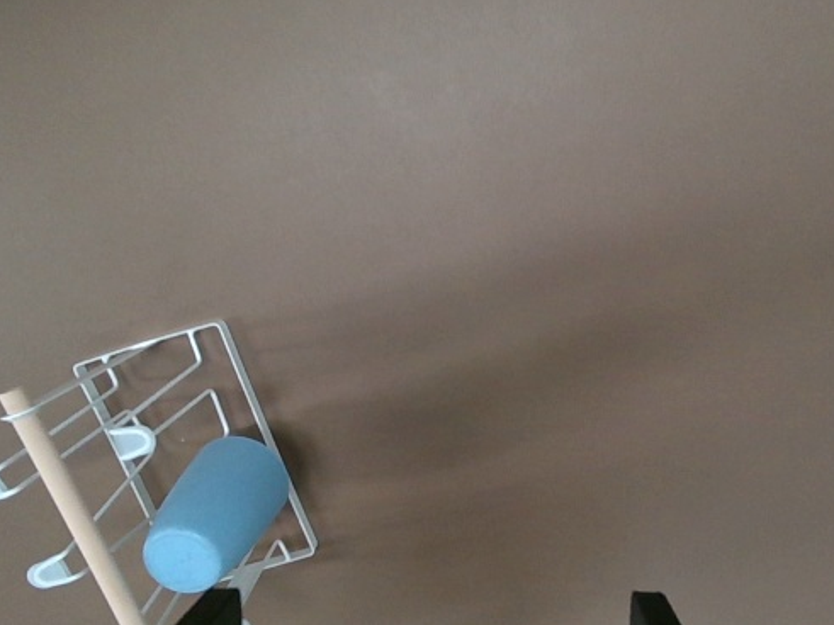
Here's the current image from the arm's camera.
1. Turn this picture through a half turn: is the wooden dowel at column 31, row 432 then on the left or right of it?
right
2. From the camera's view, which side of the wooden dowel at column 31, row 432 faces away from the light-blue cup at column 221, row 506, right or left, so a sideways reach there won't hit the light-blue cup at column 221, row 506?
left
